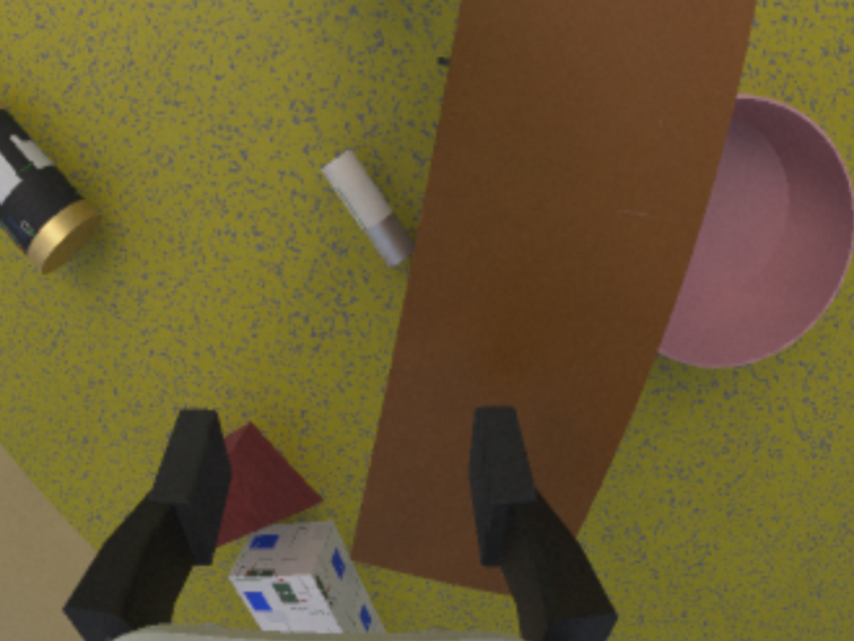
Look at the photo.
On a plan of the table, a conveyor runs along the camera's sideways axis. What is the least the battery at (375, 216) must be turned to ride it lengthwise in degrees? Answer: 57°.
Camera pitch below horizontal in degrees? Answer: 64°.
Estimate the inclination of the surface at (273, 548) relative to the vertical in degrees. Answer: 0°.
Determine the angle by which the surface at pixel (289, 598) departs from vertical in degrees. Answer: 90°.
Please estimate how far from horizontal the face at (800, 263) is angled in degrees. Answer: 75°.
